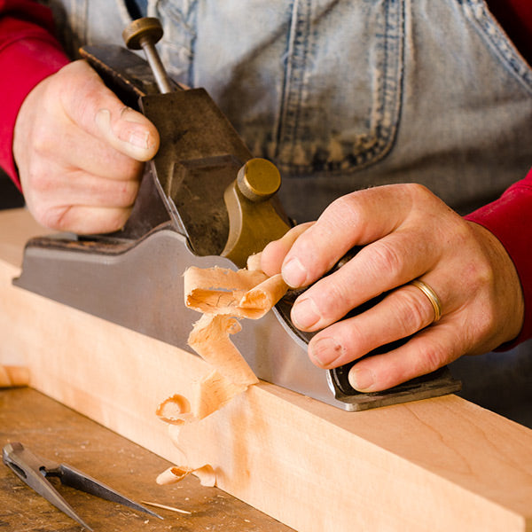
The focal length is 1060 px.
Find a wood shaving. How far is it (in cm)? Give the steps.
Pixel: (218, 346)
Edge pixels: (177, 481), (252, 255)
Span in the image = √((252 - 177)² + (481 - 255)²) = 238 px
Physical span ≈ 11.1 cm
Depth = focal length · physical span / span in the image = 1060 · 11.1 / 238 = 49.4 cm
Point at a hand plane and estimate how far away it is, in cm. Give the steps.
Pixel: (191, 230)
Edge pixels: (84, 50), (343, 408)
Span in the image = √((343 - 84)² + (408 - 50)²) = 442 px
Physical span ≈ 24.5 cm
Depth = focal length · physical span / span in the image = 1060 · 24.5 / 442 = 58.8 cm
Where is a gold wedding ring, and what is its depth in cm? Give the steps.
Pixel: (430, 297)
Edge pixels: (418, 279), (441, 316)
Span in the image = √((441 - 418)² + (316 - 279)²) = 44 px
Physical span ≈ 2.1 cm
Depth = focal length · physical span / span in the image = 1060 · 2.1 / 44 = 50.6 cm
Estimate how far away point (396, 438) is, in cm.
45.1
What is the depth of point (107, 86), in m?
0.649
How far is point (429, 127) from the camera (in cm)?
74.2
